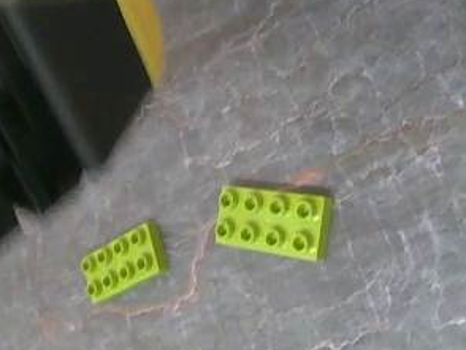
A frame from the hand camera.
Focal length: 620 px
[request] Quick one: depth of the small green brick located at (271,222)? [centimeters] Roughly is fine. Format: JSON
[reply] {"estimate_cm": 32}
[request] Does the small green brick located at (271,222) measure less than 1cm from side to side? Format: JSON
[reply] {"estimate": false}
